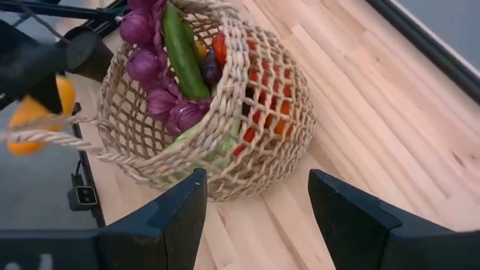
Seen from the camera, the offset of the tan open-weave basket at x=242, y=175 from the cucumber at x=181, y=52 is 9.4 cm right, 17.9 cm down and 5.8 cm back.
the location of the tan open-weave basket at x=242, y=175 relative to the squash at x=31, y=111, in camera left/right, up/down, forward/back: 27.2 cm right, 8.3 cm down and 0.8 cm forward
